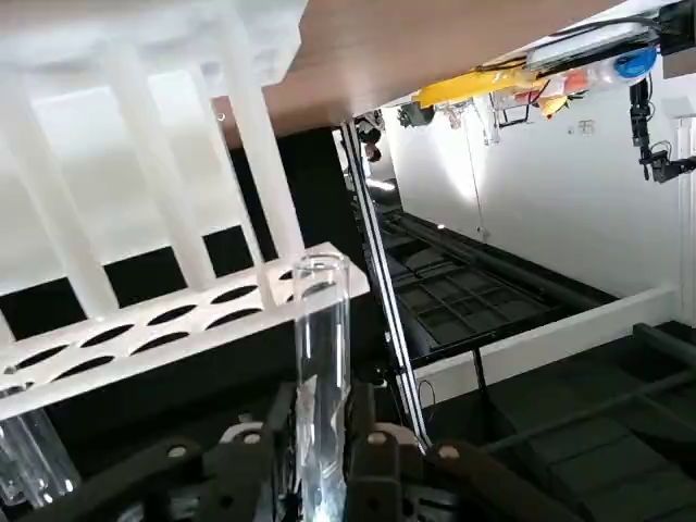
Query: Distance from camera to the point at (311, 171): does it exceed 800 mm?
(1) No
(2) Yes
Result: (2)
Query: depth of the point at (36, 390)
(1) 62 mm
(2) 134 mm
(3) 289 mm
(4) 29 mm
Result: (2)
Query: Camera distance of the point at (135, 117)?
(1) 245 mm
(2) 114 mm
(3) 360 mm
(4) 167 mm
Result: (2)
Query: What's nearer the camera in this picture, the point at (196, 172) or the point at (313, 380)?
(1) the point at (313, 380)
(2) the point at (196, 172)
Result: (1)
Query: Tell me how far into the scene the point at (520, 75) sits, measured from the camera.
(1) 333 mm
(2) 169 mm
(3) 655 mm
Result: (3)
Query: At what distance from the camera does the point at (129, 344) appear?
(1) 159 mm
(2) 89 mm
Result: (1)
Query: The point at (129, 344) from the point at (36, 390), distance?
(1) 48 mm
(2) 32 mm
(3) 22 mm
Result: (2)
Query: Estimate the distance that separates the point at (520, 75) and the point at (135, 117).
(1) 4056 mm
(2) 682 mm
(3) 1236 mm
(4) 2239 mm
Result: (2)
